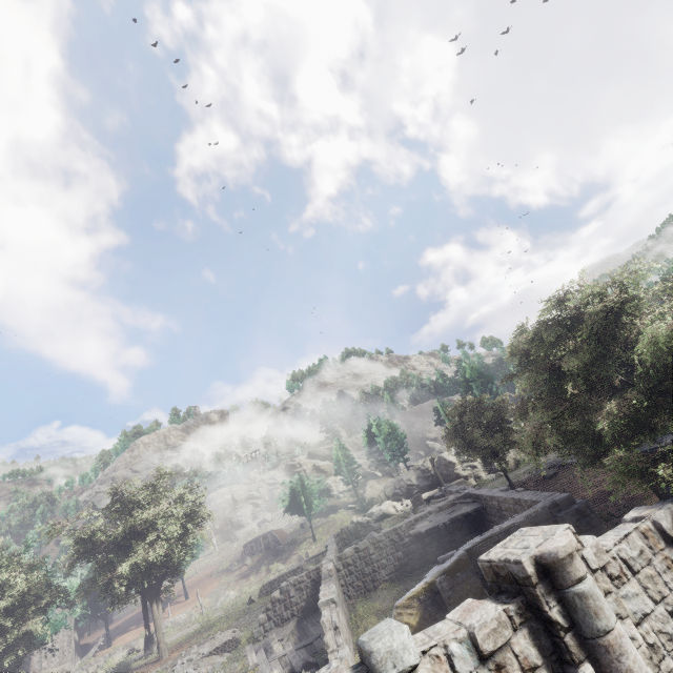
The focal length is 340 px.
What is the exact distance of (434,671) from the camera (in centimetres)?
466

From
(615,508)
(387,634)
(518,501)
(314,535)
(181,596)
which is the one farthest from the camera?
(181,596)

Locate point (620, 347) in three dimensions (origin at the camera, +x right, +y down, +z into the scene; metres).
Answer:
(9.30, 0.36, 11.00)

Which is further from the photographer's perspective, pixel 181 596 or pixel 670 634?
pixel 181 596

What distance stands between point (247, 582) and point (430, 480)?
90.9 feet

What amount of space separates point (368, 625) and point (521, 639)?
46.0 ft

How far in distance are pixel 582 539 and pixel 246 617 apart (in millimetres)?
23288

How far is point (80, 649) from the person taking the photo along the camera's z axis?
138ft

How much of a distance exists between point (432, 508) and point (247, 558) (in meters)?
41.6

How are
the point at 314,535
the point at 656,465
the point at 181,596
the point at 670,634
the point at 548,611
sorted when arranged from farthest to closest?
the point at 181,596, the point at 314,535, the point at 656,465, the point at 670,634, the point at 548,611

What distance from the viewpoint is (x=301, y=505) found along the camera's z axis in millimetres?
47281

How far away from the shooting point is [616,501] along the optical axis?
1788 centimetres

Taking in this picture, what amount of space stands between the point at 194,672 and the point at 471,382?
51.6 meters

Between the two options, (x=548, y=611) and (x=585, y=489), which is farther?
(x=585, y=489)

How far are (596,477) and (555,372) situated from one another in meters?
16.0

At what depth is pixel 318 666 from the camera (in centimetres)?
1364

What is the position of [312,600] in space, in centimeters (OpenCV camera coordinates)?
(-132, 1475, 1877)

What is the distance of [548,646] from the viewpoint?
16.7ft

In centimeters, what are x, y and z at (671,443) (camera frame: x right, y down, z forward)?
(734, 234, 738)

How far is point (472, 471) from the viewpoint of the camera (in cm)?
4272

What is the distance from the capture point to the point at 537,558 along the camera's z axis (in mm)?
5398

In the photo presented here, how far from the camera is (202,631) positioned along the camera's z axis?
77.3 ft
